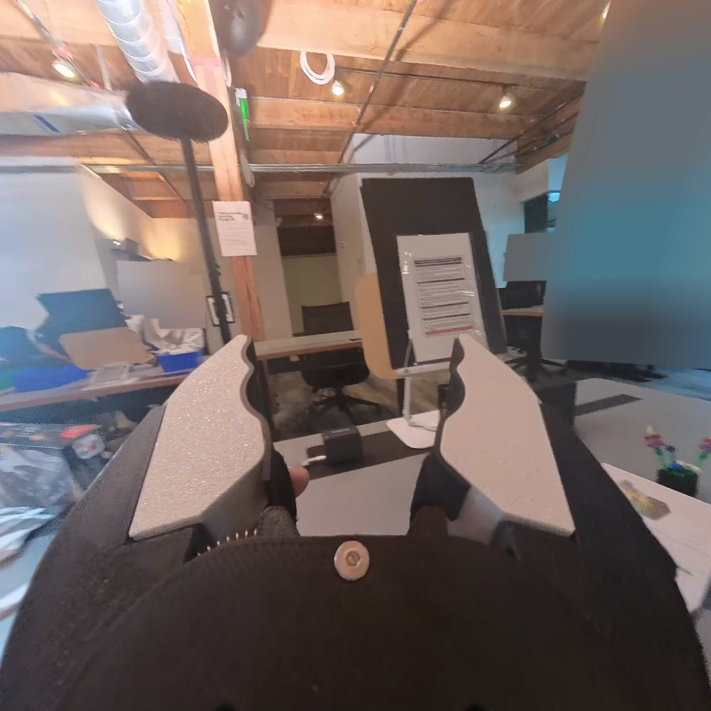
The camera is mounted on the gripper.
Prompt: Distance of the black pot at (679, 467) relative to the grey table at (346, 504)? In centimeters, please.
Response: 47.8 centimeters

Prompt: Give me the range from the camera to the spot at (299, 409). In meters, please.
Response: 2.912 meters

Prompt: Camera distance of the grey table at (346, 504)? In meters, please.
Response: 0.475 meters

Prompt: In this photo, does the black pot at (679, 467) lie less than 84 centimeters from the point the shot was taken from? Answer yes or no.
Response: Yes

